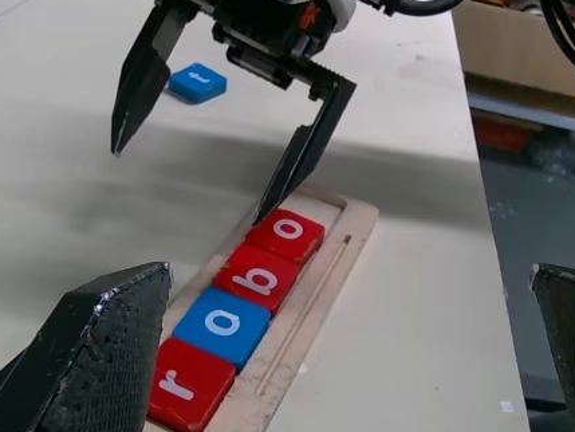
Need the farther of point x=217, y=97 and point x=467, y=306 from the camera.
point x=217, y=97
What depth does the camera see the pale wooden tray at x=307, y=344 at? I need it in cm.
23.8 centimeters
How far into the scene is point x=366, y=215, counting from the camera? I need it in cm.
31.5 centimeters
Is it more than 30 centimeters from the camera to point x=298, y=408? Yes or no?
no
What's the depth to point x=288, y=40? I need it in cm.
24.4 centimeters
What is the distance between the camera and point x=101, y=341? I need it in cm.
7.1 centimeters
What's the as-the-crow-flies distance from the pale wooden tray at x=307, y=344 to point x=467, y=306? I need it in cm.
9.1 centimeters
